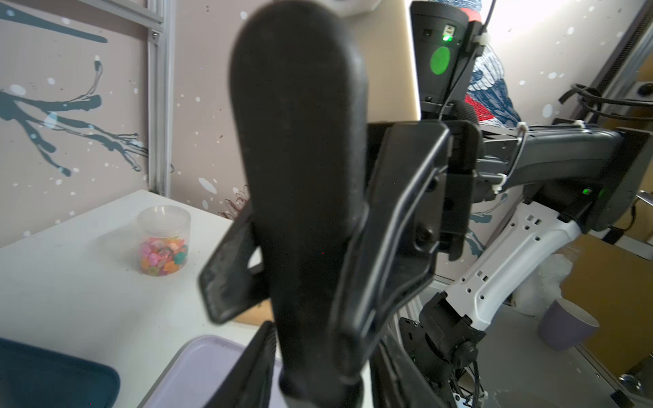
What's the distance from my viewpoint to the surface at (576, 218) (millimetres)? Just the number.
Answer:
302
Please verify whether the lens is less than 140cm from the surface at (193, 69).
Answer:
Yes
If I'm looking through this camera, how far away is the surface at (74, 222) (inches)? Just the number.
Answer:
19.2
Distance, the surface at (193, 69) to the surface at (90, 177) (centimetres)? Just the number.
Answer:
34.6
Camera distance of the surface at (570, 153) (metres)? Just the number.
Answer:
0.245
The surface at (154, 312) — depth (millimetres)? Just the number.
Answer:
379
